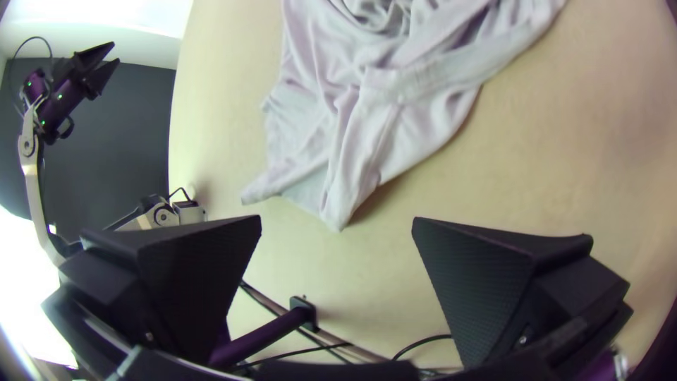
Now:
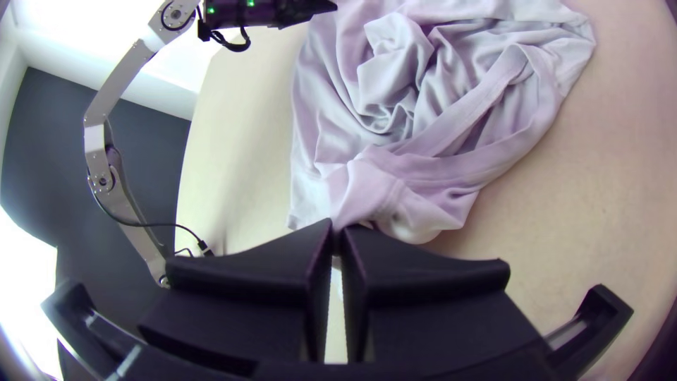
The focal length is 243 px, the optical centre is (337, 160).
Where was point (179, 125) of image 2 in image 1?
[164, 77]
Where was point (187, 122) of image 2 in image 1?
[172, 71]
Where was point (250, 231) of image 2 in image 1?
[243, 156]
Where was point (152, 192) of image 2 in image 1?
[141, 147]
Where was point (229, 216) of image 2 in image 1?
[220, 145]
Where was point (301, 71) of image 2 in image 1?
out of view
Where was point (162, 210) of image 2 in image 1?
[152, 164]
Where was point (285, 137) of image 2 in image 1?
[276, 56]
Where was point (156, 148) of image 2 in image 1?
[141, 102]
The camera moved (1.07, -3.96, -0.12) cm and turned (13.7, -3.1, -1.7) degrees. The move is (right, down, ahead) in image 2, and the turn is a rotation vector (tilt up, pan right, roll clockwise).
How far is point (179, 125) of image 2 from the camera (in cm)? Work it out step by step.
In image 1: (164, 77)
Lens distortion: too large to triangulate
Estimated depth ≈ 147.5 cm
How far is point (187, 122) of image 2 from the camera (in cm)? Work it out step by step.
In image 1: (172, 71)
Lens distortion: too large to triangulate
Estimated depth ≈ 152.6 cm
